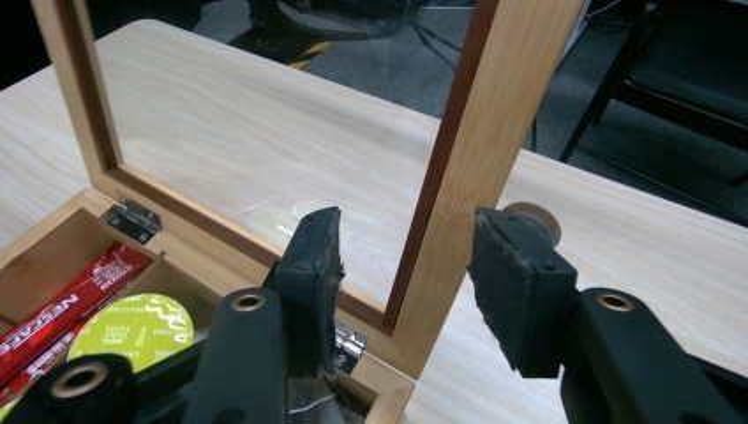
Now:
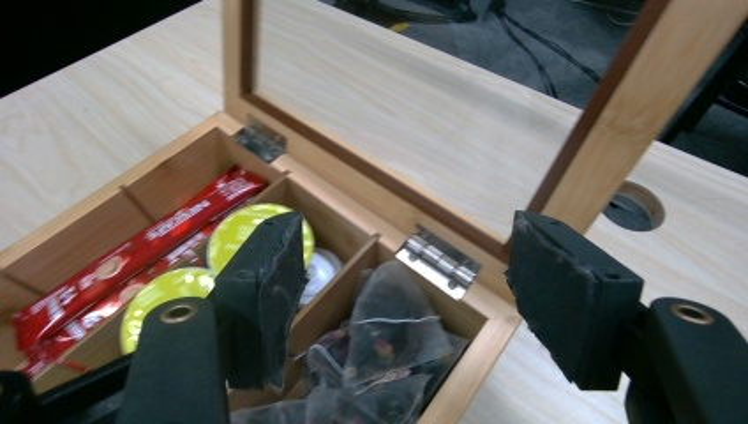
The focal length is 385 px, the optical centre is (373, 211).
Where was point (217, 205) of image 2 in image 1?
[89, 298]
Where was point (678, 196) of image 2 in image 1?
[571, 212]
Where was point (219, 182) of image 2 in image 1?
[96, 266]
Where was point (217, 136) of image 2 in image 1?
[84, 218]
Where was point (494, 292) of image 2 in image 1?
[385, 361]
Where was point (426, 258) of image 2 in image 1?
hidden
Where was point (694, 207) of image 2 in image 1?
[585, 221]
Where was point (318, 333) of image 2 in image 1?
out of view
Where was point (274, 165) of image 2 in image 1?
[148, 246]
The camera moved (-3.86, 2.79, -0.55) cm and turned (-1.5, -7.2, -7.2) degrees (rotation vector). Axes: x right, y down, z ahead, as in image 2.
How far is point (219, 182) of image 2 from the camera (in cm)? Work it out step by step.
Same point in image 1: (96, 266)
Lens distortion: small
With the camera's turn undone = (96, 266) rotated by (1.5, 7.2, 7.2) degrees = (160, 222)
Shift in x = 160 - 219 = -59 px
Pixels from centre = 160 - 373 = -213 px
Depth = (focal length × move right - pixels from centre × move ahead) / shift = (385 × (-3.86) - (-213) × (-0.55)) / (-59) = (-1486.1 - 117.15) / (-59) = -1603.25 / (-59) = 27.2 cm
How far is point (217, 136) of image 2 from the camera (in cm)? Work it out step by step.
Same point in image 1: (84, 218)
Lens distortion: small
With the camera's turn undone = (84, 218) rotated by (1.5, 7.2, 7.2) degrees = (155, 177)
Shift in x = 155 - 217 = -62 px
Pixels from centre = 155 - 373 = -218 px
Depth = (focal length × move right - pixels from centre × move ahead) / shift = (385 × (-3.86) - (-218) × (-0.55)) / (-62) = (-1486.1 - 119.9) / (-62) = -1606 / (-62) = 25.9 cm
